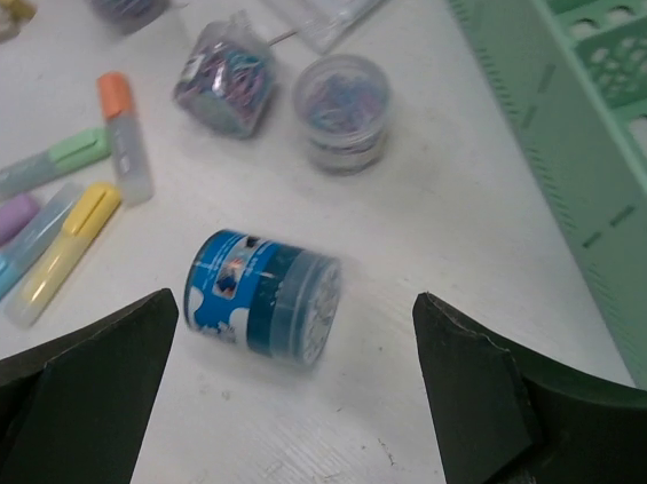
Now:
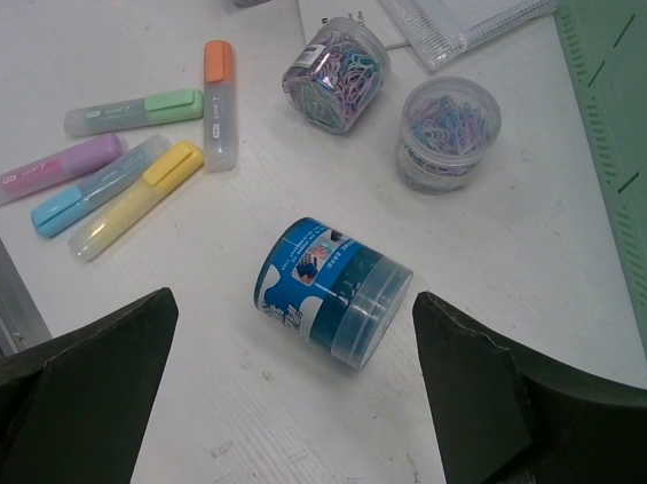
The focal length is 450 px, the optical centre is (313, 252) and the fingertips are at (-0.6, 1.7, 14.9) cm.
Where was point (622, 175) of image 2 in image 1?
[521, 111]
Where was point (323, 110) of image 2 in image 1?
[223, 118]
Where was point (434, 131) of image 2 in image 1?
[331, 112]
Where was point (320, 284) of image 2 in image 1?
[242, 294]
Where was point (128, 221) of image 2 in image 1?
[60, 276]
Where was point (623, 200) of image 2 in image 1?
[530, 136]
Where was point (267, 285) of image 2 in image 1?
[193, 308]
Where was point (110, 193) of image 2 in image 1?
[35, 253]
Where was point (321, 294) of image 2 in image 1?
[246, 304]
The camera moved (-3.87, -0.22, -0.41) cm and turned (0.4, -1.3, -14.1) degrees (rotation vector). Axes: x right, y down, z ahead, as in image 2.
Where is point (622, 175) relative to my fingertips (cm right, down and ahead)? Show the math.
Match in image 1: (521, 111)
Lens distortion: small
Corrected for the turn = (521, 111) rotated by (-0.4, 1.3, 14.1) degrees = (561, 169)
Parallax in x = 561 - 622 = -61 px
Pixels from centre = 561 - 313 = 248 px
Depth = (focal length × move right - pixels from centre × move ahead) / parallax = (450 × (-3.87) - 248 × (-0.41)) / (-61) = (-1741.5 - (-101.68)) / (-61) = -1639.82 / (-61) = 26.9 cm
Right of the camera ≈ 18.8 cm
Down from the camera ≈ -4.7 cm
From the fingertips = (right, down, depth) - fingertips = (18.8, -4.7, 26.9) - (-0.6, 1.7, 14.9) = (19.4, -6.4, 12.0) cm
Between the fingers? no
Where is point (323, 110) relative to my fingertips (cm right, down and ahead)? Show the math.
Match in image 1: (223, 118)
Lens distortion: small
Corrected for the turn = (223, 118) rotated by (-0.4, 1.3, 14.1) degrees = (268, 105)
Parallax in x = 268 - 323 = -55 px
Pixels from centre = 268 - 313 = -45 px
Depth = (focal length × move right - pixels from centre × move ahead) / parallax = (450 × (-3.87) - (-45) × (-0.41)) / (-55) = (-1741.5 - 18.45) / (-55) = -1759.95 / (-55) = 32.0 cm
Right of the camera = (x - centre x) × depth / focal length = (323 - 313) × 32.0 / 450 = 0.7 cm
Down from the camera = (y - centre y) × depth / focal length = (110 - 252) × 32.0 / 450 = -10.1 cm
From the fingertips = (right, down, depth) - fingertips = (0.7, -10.1, 32.0) - (-0.6, 1.7, 14.9) = (1.3, -11.8, 17.1) cm
Between the fingers? no
